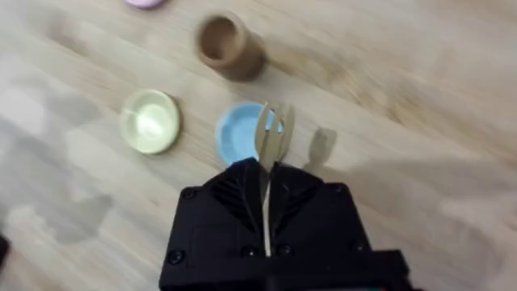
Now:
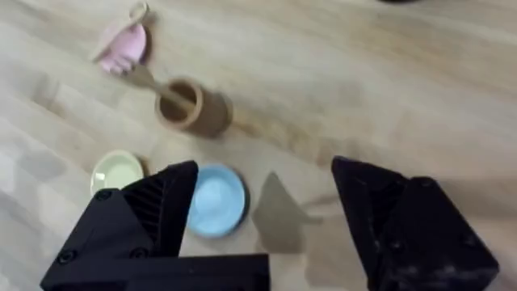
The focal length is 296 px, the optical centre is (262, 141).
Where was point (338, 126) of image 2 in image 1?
[379, 63]
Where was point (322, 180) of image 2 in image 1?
[364, 118]
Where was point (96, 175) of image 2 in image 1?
[127, 113]
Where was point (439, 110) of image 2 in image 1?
[483, 46]
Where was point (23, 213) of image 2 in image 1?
[52, 153]
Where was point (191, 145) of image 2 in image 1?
[228, 85]
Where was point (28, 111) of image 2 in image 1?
[46, 49]
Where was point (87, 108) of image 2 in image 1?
[111, 46]
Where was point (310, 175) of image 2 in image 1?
[348, 111]
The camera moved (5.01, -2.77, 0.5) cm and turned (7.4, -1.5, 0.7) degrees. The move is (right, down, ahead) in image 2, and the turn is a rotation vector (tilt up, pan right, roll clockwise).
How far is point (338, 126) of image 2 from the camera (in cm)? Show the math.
Match in image 1: (379, 63)
Lens distortion: small
Corrected for the turn = (379, 63) rotated by (-7.4, 1.5, -0.7) degrees = (384, 101)
Disparity in x = 384 - 338 = 46 px
Pixels from centre = 384 - 262 = 122 px
Depth = (focal length × move right - pixels from centre × move ahead) / disparity = (296 × 5.01 - 122 × 0.5) / 46 = (1482.96 - 61) / 46 = 1421.96 / 46 = 30.9 cm
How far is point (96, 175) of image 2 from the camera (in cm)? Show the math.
Match in image 1: (127, 113)
Lens distortion: small
Corrected for the turn = (127, 113) rotated by (-7.4, 1.5, -0.7) degrees = (137, 153)
Disparity in x = 137 - 96 = 41 px
Pixels from centre = 137 - 262 = -125 px
Depth = (focal length × move right - pixels from centre × move ahead) / disparity = (296 × 5.01 - (-125) × 0.5) / 41 = (1482.96 - (-62.5)) / 41 = 1545.46 / 41 = 37.7 cm
